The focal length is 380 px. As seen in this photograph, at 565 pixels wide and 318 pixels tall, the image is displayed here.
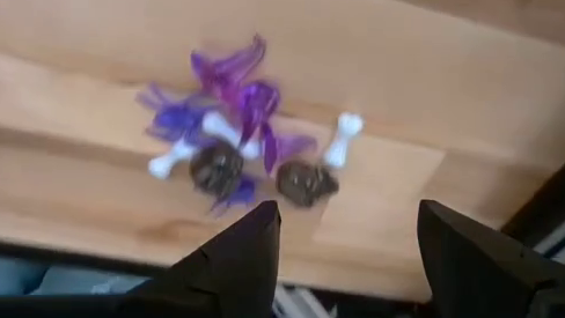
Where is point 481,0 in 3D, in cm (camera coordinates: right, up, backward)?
(5.7, 4.6, -10.2)

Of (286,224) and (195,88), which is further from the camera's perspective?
(286,224)

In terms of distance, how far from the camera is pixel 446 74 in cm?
12.0

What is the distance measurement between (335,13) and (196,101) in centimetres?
6.0

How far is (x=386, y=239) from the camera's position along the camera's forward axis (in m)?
0.189

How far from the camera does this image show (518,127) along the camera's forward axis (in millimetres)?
131

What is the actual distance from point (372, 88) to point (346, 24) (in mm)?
25

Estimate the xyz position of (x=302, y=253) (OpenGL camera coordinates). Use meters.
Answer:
(0.012, -0.052, -0.206)

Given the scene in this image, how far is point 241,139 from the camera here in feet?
0.475

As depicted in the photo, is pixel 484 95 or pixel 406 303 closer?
pixel 484 95

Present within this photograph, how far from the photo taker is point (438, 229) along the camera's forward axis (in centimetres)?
8.8

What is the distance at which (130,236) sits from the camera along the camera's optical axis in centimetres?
21.1

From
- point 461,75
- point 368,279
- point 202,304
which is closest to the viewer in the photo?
point 202,304

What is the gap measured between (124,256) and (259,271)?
0.172 meters

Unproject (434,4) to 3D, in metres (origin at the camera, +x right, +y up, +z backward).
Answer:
(0.044, 0.045, -0.104)

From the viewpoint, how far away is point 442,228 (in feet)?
0.280

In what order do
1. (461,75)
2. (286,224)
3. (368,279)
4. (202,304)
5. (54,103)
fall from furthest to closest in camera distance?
(368,279), (286,224), (54,103), (461,75), (202,304)

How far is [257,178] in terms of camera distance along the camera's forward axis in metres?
0.163

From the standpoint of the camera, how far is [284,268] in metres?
0.221

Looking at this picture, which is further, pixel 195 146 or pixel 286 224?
pixel 286 224

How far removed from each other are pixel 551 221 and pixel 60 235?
9.62 inches

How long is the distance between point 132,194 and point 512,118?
0.166 m

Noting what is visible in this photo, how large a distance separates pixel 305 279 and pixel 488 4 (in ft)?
0.579
